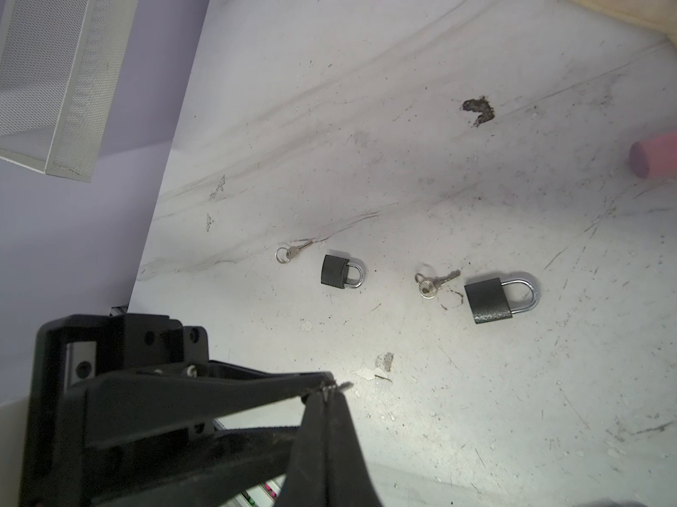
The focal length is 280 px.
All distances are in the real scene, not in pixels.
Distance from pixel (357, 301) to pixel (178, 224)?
36.7 cm

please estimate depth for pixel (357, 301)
31.5 cm

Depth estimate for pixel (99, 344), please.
11.3 cm

